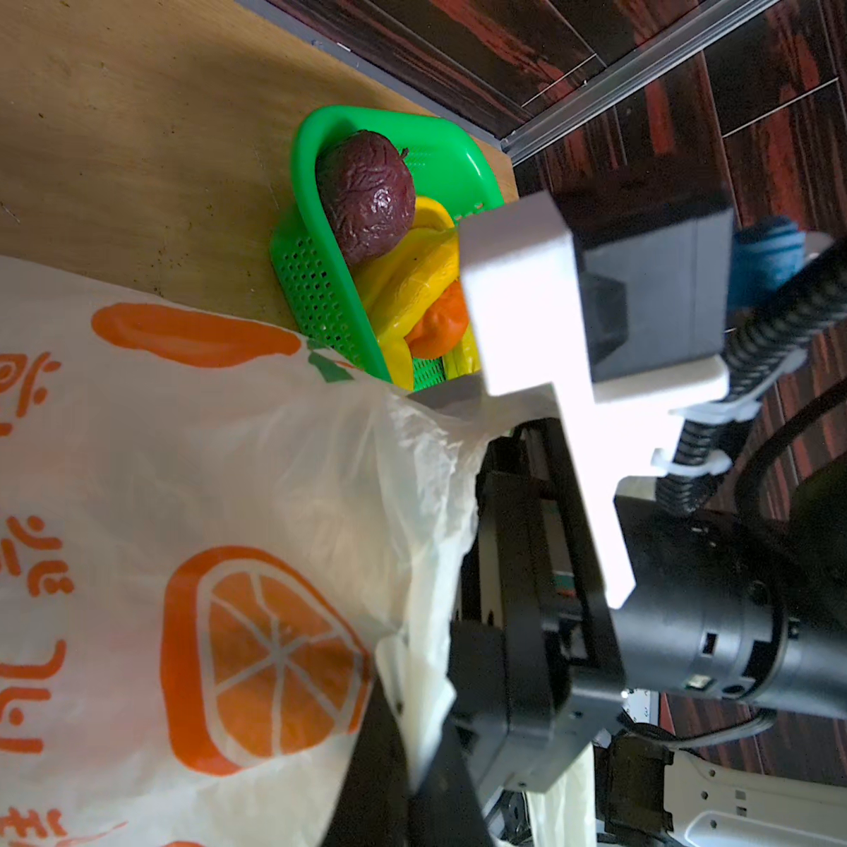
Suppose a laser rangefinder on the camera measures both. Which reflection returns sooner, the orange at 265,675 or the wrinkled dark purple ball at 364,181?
the orange

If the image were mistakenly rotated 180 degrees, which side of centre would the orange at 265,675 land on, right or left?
right

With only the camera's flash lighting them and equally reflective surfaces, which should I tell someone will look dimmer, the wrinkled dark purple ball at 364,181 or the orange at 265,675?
the wrinkled dark purple ball

